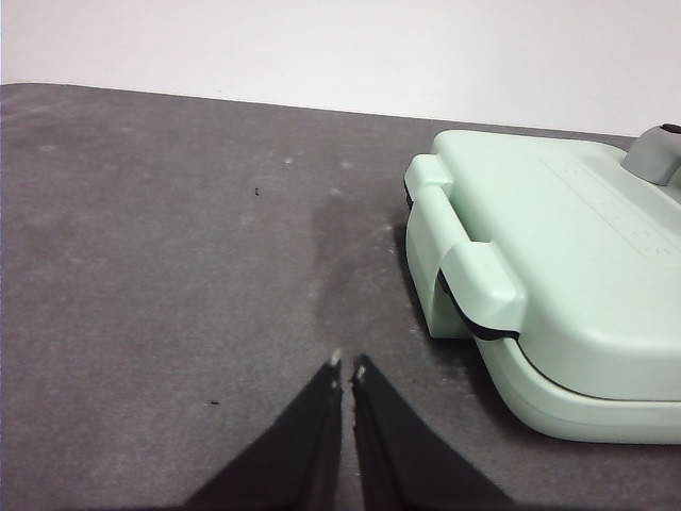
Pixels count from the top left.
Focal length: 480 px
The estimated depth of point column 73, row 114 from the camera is 56.0 cm.
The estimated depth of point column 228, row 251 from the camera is 36.6 cm.
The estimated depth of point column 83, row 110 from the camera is 57.7 cm.
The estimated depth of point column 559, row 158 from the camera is 36.1 cm.
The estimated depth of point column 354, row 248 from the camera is 39.3 cm.
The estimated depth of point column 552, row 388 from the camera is 21.5 cm.
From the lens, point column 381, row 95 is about 69.4 cm away.
